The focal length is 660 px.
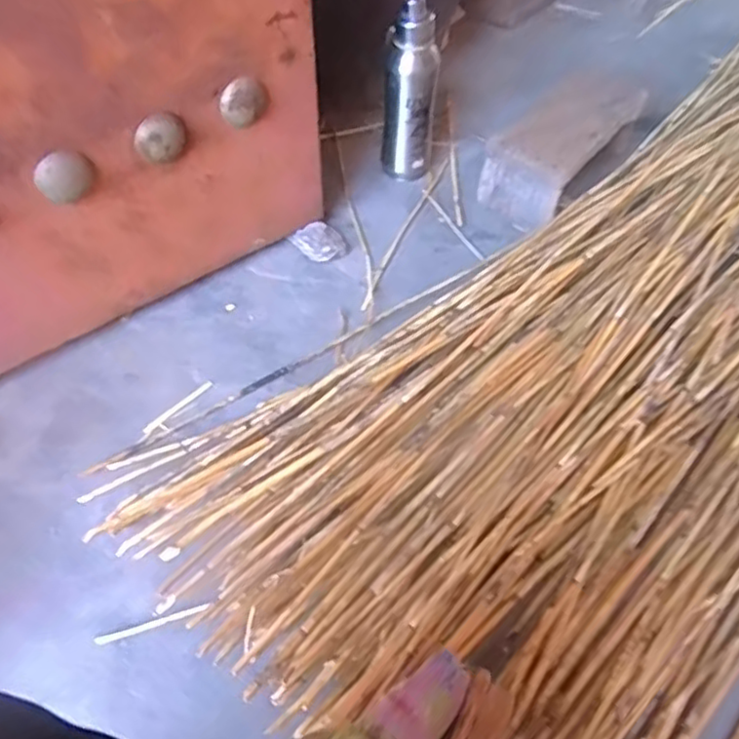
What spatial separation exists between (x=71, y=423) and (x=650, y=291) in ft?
2.626

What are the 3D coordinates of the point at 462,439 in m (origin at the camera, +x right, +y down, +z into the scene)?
(0.110, 0.083, 0.781)

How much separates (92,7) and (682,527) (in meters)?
0.817

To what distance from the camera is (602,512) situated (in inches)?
29.27

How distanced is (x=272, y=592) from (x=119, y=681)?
0.196 meters

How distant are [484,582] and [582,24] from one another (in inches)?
51.03

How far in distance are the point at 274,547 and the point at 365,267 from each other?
0.495 m

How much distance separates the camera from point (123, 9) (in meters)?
0.659

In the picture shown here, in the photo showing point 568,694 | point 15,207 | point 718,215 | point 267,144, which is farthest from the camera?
point 718,215

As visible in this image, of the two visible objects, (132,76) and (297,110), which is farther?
(297,110)

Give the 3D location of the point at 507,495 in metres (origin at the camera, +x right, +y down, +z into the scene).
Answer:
(0.155, 0.142, 0.739)

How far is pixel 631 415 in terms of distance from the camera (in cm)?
80.8

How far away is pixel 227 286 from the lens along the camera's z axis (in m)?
1.004

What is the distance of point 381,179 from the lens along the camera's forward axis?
1.139 meters

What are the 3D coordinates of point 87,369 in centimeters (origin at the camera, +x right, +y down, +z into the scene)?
(-39.1, -0.1, 91.4)

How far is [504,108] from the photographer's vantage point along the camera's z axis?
128.0cm

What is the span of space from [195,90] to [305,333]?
1.142 ft

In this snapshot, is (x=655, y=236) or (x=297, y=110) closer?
(x=297, y=110)

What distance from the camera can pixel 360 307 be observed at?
0.978 m

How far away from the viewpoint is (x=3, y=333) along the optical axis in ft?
2.726

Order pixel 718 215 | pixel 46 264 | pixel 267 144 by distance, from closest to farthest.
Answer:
pixel 46 264 < pixel 267 144 < pixel 718 215

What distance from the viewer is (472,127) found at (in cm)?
124.5

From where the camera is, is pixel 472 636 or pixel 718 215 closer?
pixel 472 636
